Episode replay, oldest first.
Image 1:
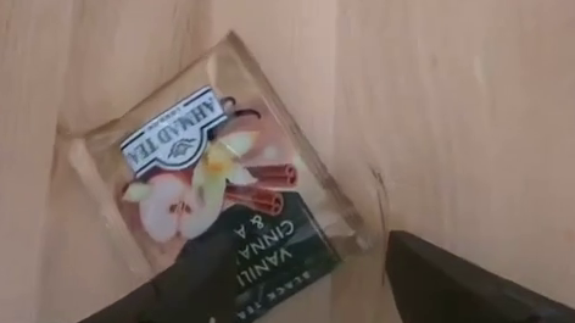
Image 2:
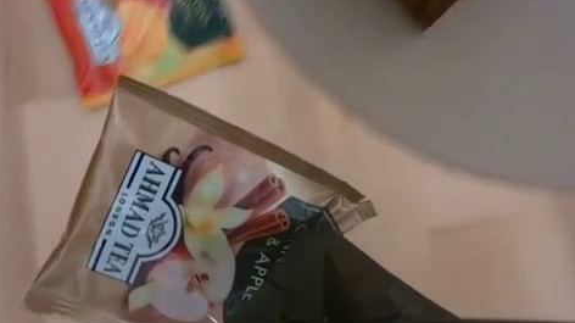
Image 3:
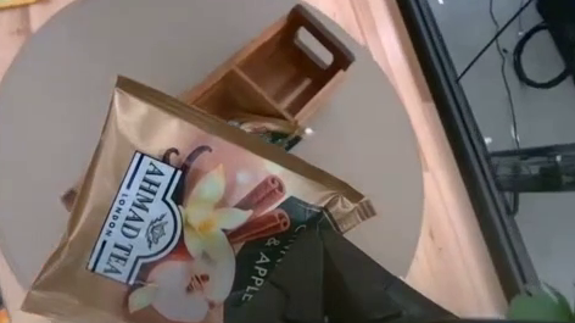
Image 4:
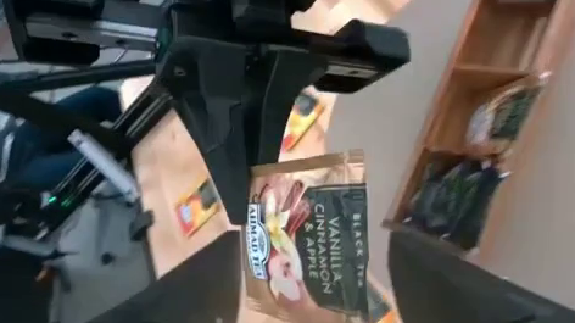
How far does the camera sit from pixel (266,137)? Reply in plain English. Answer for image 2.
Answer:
The camera's distance to pixel (266,137) comes out to 0.186 m.
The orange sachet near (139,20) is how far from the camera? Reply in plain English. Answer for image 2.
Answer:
The orange sachet near (139,20) sits 0.181 m from the camera.
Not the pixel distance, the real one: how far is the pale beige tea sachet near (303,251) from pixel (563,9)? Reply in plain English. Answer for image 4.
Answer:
A straight line from the pale beige tea sachet near (303,251) to pixel (563,9) would be 0.320 m long.
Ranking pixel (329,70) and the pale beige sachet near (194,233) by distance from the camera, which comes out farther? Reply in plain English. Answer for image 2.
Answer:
Comparing how far pixel (329,70) and the pale beige sachet near (194,233) are from the camera, the farther is pixel (329,70).
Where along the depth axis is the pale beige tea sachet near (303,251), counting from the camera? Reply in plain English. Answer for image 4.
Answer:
The pale beige tea sachet near (303,251) lies at roughly 0.142 m from the camera.
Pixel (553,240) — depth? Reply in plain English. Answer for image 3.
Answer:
Along the camera's viewing axis, pixel (553,240) is 1.589 m out.
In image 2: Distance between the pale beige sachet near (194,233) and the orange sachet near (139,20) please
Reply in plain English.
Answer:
The distance from the pale beige sachet near (194,233) to the orange sachet near (139,20) is 0.118 m.
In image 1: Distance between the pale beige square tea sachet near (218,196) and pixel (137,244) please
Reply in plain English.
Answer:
The vector from the pale beige square tea sachet near (218,196) to pixel (137,244) has a length of 0.026 m.
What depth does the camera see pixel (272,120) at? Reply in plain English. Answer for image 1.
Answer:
The depth of pixel (272,120) is 0.106 m.
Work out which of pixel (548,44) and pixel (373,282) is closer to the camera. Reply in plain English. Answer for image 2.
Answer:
In the comparison between pixel (548,44) and pixel (373,282), the closer to the camera is pixel (373,282).
